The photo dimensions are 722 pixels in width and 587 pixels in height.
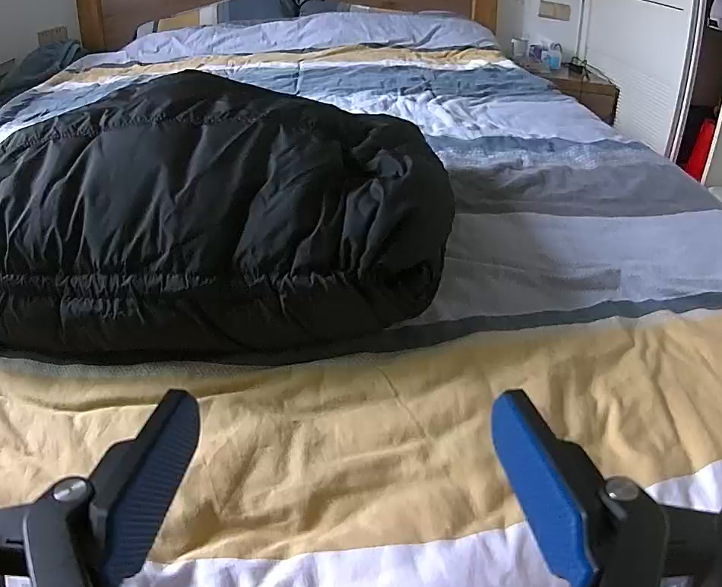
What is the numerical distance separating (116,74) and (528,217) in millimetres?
1438

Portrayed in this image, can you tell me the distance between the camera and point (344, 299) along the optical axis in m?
0.346

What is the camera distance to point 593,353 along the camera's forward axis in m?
0.389

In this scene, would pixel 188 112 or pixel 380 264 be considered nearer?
pixel 380 264

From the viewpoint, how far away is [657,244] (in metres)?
0.517

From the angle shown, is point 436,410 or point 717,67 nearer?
point 436,410

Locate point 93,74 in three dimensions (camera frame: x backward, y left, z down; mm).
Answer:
(-1343, 961, -781)

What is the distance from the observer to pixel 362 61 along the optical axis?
1296 mm

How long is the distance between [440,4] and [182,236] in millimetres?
1905

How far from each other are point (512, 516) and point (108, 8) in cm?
227.1

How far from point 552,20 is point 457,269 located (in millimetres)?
2054

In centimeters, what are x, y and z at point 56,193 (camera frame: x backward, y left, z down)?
(-33.6, 26.4, -8.4)

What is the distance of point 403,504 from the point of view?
0.288m

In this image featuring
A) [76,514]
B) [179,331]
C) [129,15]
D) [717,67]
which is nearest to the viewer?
[76,514]

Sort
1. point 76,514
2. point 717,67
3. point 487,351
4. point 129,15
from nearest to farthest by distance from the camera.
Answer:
point 76,514 → point 487,351 → point 717,67 → point 129,15

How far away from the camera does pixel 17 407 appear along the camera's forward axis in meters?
0.321

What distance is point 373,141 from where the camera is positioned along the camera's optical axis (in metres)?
0.443

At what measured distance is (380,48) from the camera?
145.8cm

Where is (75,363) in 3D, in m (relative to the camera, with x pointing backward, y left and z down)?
(-0.364, 0.258, 0.067)

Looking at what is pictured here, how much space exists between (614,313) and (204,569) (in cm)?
42.8

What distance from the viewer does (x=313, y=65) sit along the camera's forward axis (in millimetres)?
1270

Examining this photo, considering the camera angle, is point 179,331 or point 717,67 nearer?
point 179,331

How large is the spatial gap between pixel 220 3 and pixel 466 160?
1542mm
